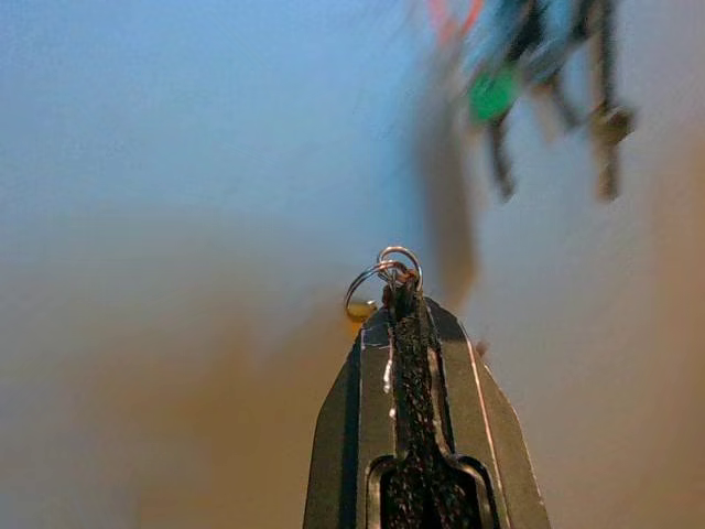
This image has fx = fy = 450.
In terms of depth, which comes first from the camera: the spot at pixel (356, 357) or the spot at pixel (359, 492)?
spot at pixel (359, 492)
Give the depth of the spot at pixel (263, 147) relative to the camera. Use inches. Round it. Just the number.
5
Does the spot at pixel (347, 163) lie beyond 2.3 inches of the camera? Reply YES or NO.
YES
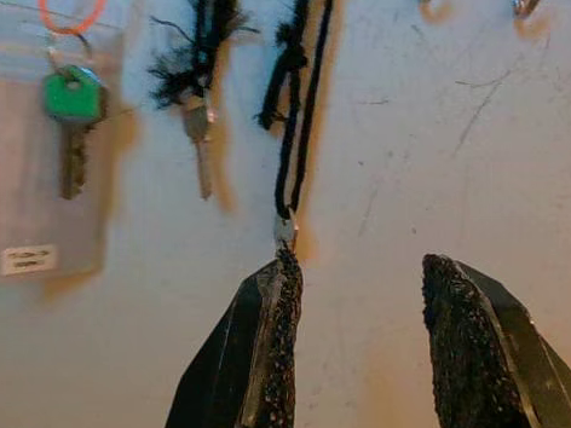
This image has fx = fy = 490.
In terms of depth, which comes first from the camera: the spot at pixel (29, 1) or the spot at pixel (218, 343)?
spot at pixel (218, 343)
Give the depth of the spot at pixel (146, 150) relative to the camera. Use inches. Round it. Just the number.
8
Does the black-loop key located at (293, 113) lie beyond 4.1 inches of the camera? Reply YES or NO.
YES
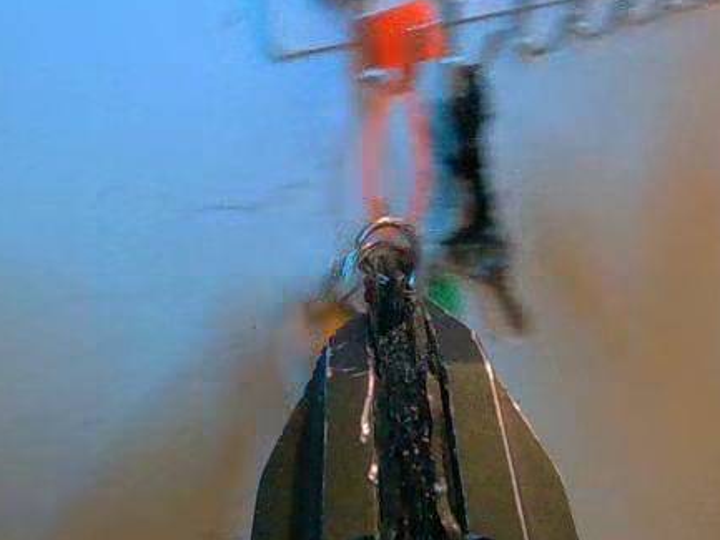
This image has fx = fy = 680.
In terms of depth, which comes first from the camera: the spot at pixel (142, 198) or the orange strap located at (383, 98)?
spot at pixel (142, 198)
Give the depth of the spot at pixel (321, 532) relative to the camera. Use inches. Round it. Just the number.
3
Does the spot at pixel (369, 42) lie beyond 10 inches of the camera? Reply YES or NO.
NO
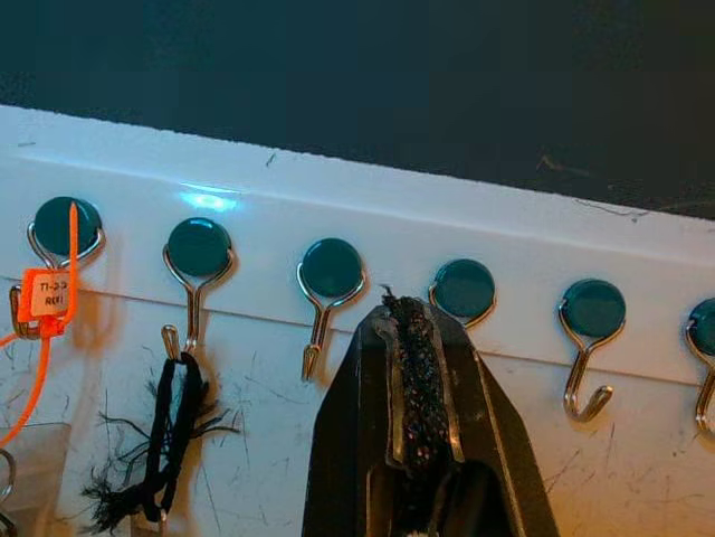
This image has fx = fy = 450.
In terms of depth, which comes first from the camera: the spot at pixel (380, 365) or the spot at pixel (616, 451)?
spot at pixel (380, 365)
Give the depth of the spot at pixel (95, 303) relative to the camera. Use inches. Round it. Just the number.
5
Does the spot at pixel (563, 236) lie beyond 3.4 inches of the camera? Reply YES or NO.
YES
